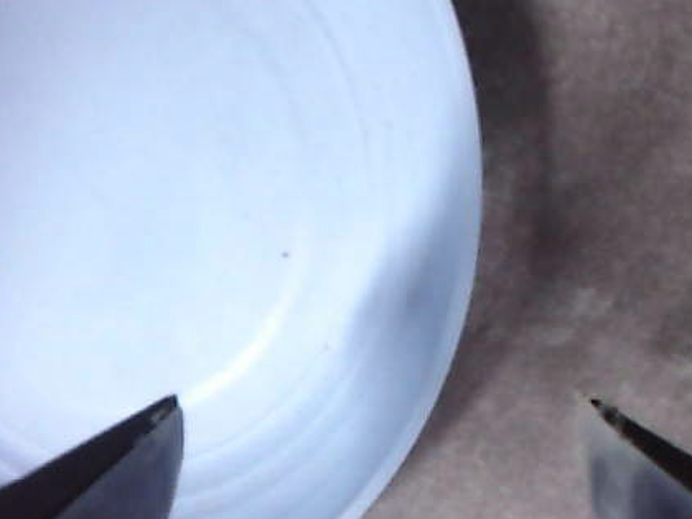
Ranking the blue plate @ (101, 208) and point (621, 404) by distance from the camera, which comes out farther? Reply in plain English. Of the blue plate @ (101, 208) and point (621, 404), the more distant from the viewpoint is the blue plate @ (101, 208).
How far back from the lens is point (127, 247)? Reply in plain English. Point (127, 247) appears at a camera distance of 18.6 cm.
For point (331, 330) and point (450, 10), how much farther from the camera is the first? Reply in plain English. Relative to the camera, point (331, 330) is deeper than point (450, 10) by 3.8 cm.
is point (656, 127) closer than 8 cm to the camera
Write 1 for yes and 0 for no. 0
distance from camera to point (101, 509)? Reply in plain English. Along the camera's viewing axis, point (101, 509) is 10.0 cm out.
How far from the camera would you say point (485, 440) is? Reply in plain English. From where the picture was taken, point (485, 440) is about 16.2 cm away.
